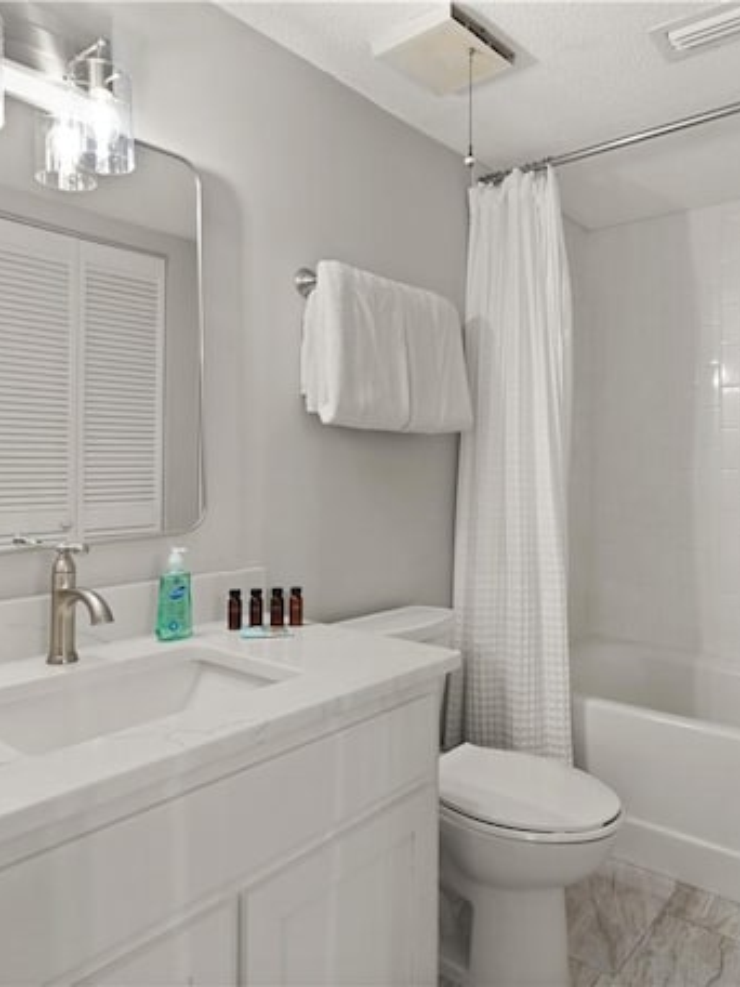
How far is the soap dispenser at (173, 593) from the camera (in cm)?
148.4
